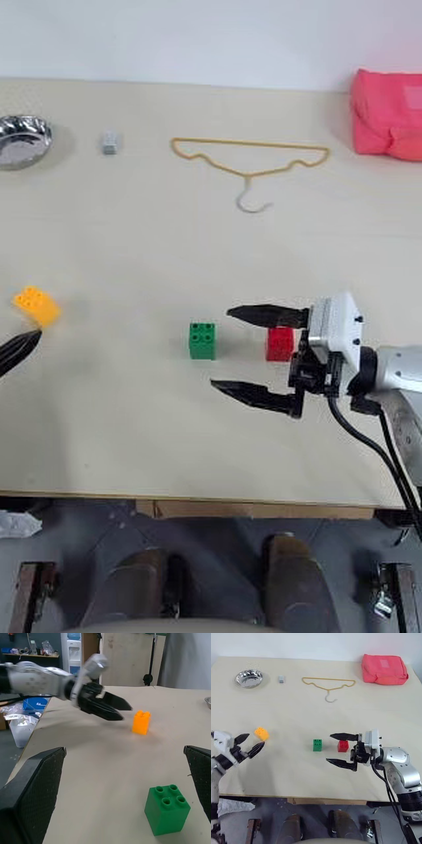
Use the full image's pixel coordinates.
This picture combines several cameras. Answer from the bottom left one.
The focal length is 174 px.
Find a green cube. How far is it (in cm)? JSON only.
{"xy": [167, 808], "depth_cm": 16.8}
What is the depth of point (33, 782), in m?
0.064
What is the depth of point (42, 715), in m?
0.420
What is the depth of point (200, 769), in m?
0.086
